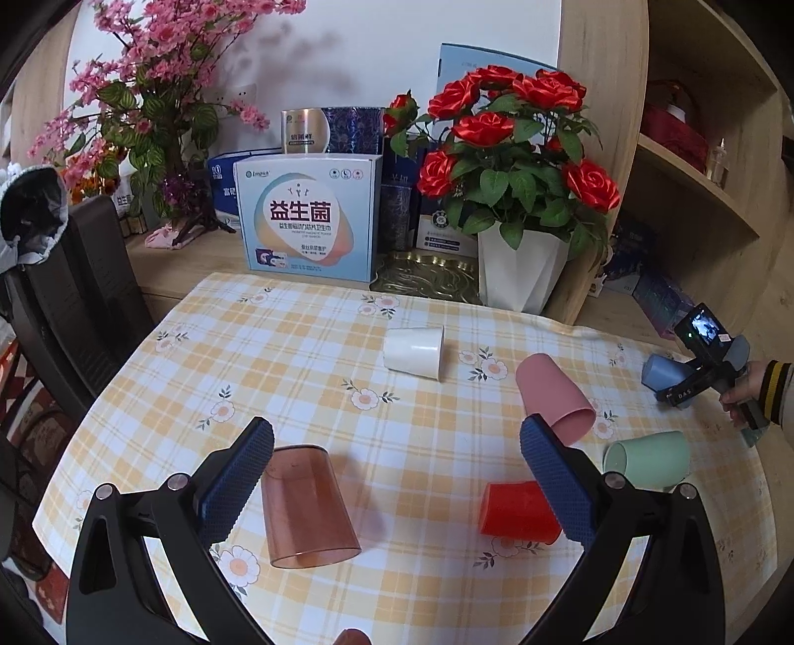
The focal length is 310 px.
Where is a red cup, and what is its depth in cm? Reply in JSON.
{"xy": [515, 511], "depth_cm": 20.4}
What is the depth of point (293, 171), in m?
0.47
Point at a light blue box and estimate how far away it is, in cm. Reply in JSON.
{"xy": [307, 219], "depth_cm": 52.3}
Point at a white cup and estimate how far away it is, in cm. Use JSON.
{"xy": [414, 352], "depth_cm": 34.7}
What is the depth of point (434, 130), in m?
0.51
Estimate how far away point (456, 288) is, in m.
0.60
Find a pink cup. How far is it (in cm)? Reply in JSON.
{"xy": [553, 396], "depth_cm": 29.2}
